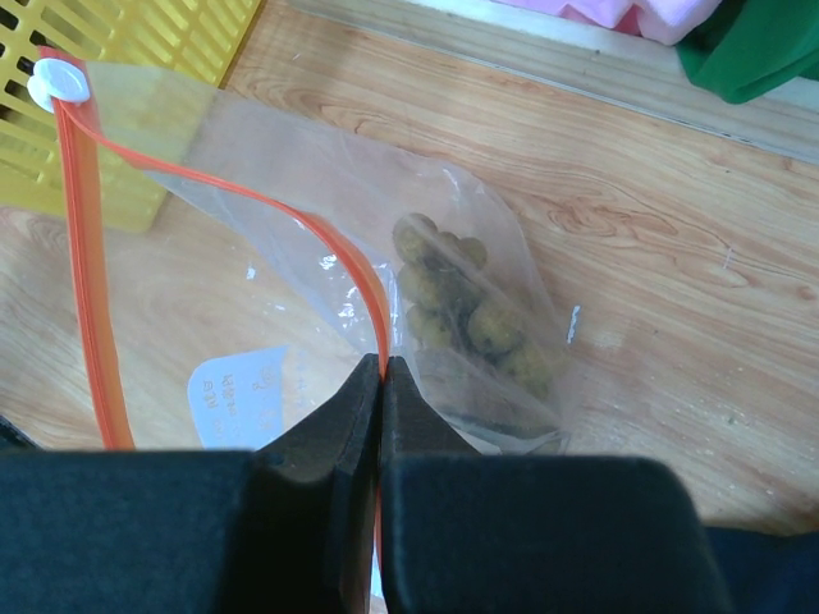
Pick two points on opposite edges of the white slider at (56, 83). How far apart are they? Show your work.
Real size ≈ 1.3 cm
Edge pixels: (49, 58), (62, 100)
Apparent size = sqrt((62 - 49)^2 + (100 - 58)^2) = 44 px
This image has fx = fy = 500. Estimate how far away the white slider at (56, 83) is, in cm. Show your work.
Depth = focal length * real size / apparent size = 500 * 1.3 / 44 = 14.8 cm
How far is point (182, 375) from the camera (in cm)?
40.9
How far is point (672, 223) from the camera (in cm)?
32.5
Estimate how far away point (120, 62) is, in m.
0.34
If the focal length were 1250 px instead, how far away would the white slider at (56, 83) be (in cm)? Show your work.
Depth = focal length * real size / apparent size = 1250 * 1.3 / 44 = 36.9 cm
